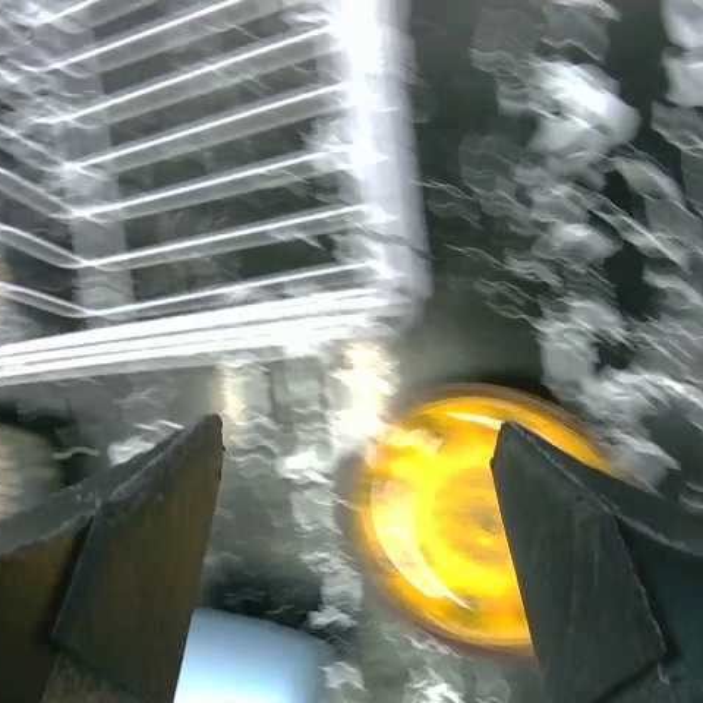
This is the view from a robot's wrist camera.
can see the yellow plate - Y.
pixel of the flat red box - Not in this picture.
